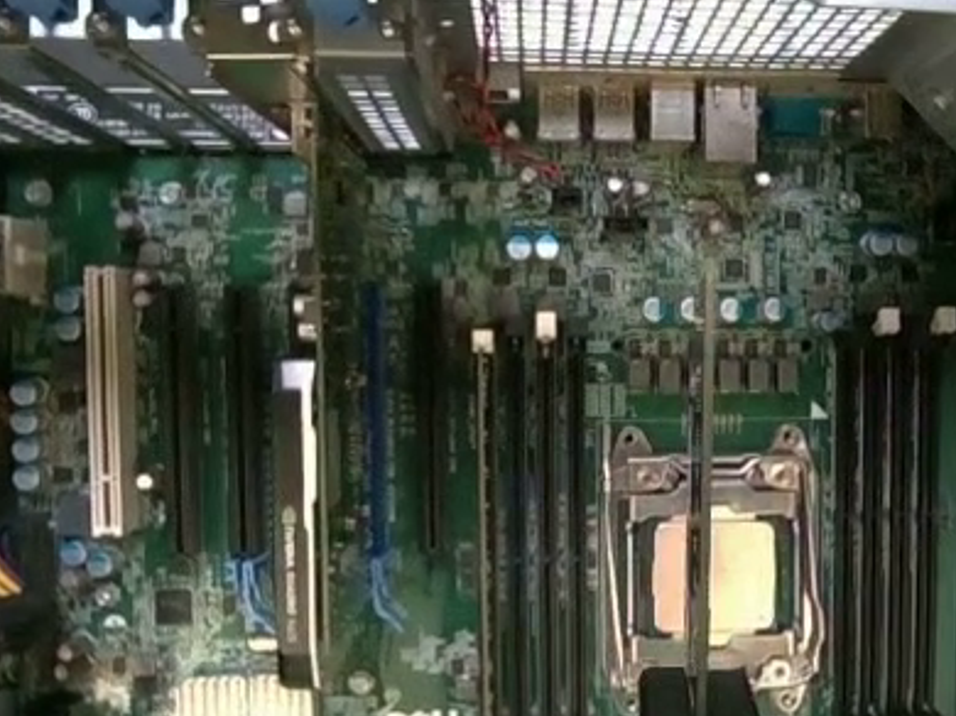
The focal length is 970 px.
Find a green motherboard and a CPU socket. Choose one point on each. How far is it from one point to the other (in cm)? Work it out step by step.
Green motherboard: at (493, 317), depth ≈ 32.7 cm
CPU socket: at (766, 619), depth ≈ 33.3 cm
Gap in the image plane ≈ 13.9 cm
Depth gap = 33.3 - 32.7 = 0.6 cm
Total distance = sqrt(gap in the image plane^2 + depth gap^2) = sqrt(13.9^2 + 0.6^2) = 13.9 cm
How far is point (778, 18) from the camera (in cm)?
24.7
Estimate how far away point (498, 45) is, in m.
0.270
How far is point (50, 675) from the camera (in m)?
0.315
